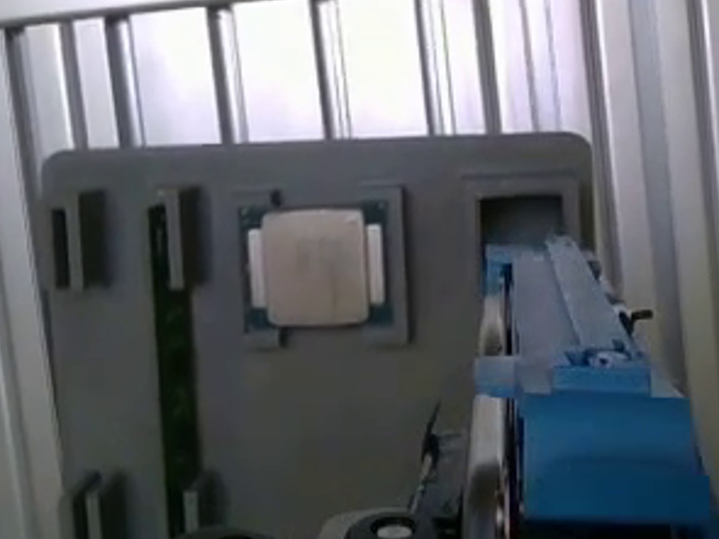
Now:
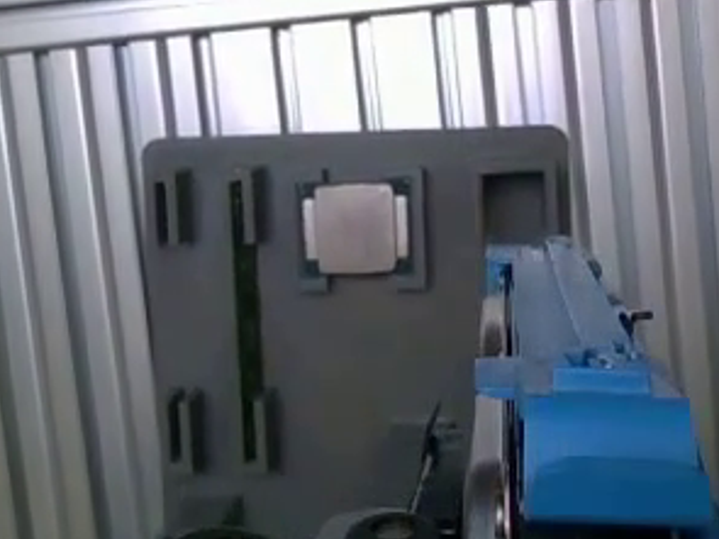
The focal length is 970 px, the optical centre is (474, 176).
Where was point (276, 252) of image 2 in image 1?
[214, 297]
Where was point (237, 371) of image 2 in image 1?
[162, 452]
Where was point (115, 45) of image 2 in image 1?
[8, 30]
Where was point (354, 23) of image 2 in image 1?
[315, 0]
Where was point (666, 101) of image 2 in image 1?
[715, 102]
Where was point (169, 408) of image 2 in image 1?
[74, 503]
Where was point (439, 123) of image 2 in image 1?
[426, 130]
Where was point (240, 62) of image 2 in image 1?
[168, 52]
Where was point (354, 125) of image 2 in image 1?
[316, 134]
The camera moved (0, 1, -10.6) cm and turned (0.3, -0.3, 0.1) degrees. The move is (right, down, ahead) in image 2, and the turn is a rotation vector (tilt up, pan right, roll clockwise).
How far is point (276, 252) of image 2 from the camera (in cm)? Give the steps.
In image 1: (214, 297)
Lens distortion: small
With the camera's turn undone = (214, 297) rotated by (-0.3, 0.3, -0.1) degrees = (219, 302)
Parallax in x = 219 - 276 = -57 px
Pixels from centre = 219 - 474 = -255 px
Depth = (focal length · move right - pixels from centre · move ahead) / parallax = (970 · 0 - (-255) · (-10.6)) / (-57) = (0 - 2703) / (-57) = -2703 / (-57) = 47.4 cm
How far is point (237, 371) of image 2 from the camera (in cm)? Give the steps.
In image 1: (162, 452)
Lens distortion: small
With the camera's turn undone = (162, 452) rotated by (-0.3, 0.3, -0.1) degrees = (168, 458)
Parallax in y = 458 - 371 = 87 px
Pixels from centre = 458 - 176 = 282 px
Depth = (focal length · move down - pixels from centre · move ahead) / parallax = (970 · 1 - 282 · (-10.6)) / 87 = (970 - (-2989.2)) / 87 = 3959.2 / 87 = 45.5 cm
